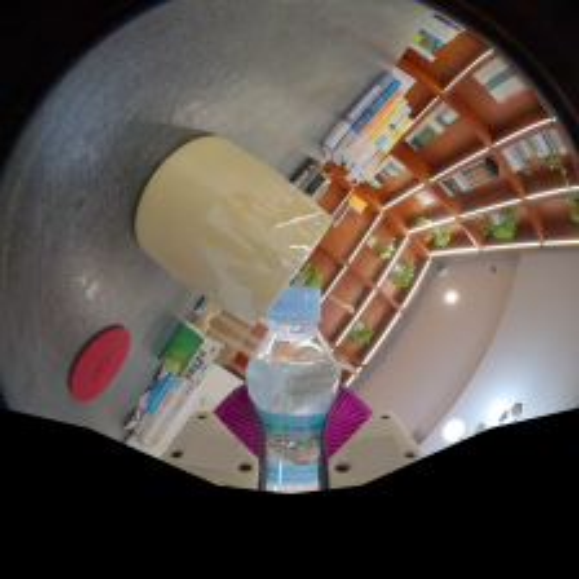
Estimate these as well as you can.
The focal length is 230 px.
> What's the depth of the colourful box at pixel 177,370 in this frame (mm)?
Around 308 mm.
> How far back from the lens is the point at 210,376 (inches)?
Around 44.6 in.
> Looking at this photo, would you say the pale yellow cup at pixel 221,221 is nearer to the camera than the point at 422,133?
Yes.
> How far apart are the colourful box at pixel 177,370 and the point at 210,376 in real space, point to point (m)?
Around 0.936 m.
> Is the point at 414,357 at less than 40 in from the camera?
No.
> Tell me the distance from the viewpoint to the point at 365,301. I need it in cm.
Around 233.9 cm.
